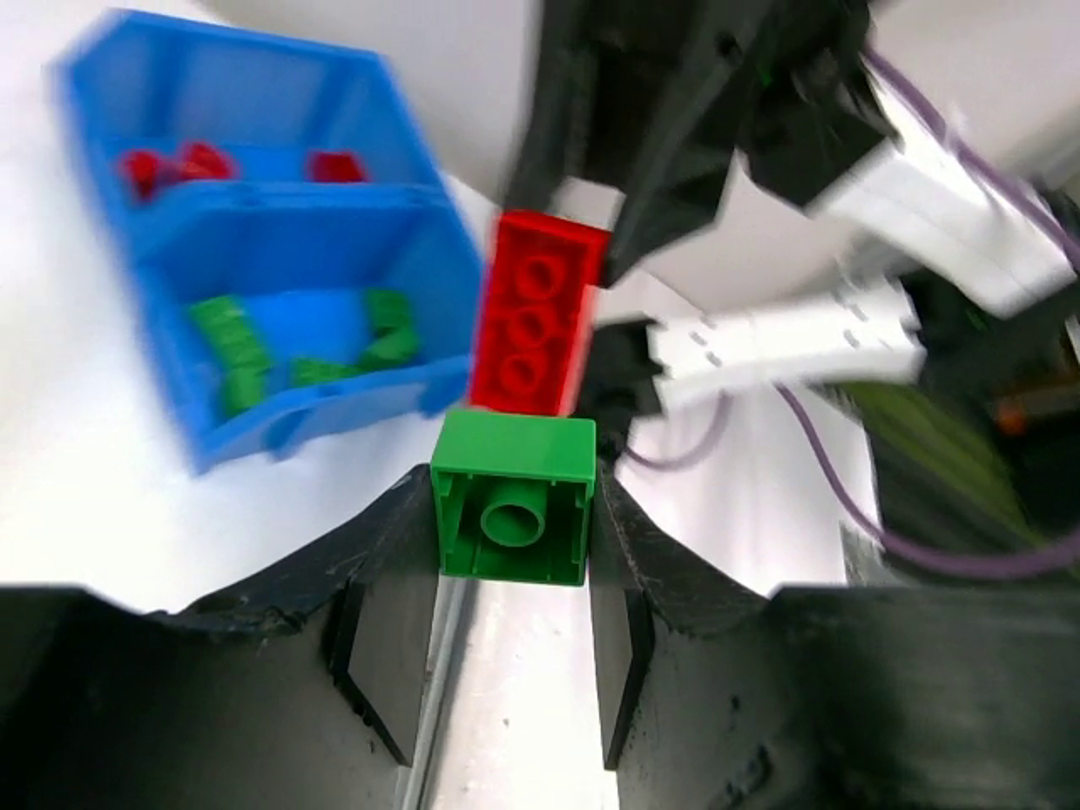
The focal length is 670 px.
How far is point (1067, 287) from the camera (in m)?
0.42
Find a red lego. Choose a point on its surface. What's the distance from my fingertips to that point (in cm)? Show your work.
Where the fingertips would meet: at (513, 485), depth ≈ 14.9 cm
Red lego: at (545, 269), depth ≈ 20.1 cm
Forward = object depth - fingertip depth = 20.1 - 14.9 = 5.2 cm
Right of the fingertips ≈ 0.8 cm
Down from the fingertips ≈ -6.0 cm
Straight-line distance = sqrt(forward^2 + right^2 + down^2) = sqrt(5.2^2 + 0.8^2 + (-6.0)^2) = 8.0 cm
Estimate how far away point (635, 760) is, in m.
0.07
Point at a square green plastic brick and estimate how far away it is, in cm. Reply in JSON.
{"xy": [512, 476], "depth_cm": 12.6}
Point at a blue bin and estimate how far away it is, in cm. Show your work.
Position in the image: (297, 260)
Edges: (286, 194), (342, 431)
Size in the image = sqrt((342 - 286)^2 + (431 - 194)^2) = 244 px
Real size ≈ 16.9 cm
Distance from the camera = focal length * real size / size in the image = 670 * 16.9 / 244 = 46.4 cm
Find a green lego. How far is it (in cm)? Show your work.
Position in the image: (220, 316)
Edges: (208, 299), (254, 369)
Size in the image = sqrt((254 - 208)^2 + (369 - 299)^2) = 84 px
Real size ≈ 6.3 cm
Distance from the camera = focal length * real size / size in the image = 670 * 6.3 / 84 = 50.2 cm
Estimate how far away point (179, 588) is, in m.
0.41
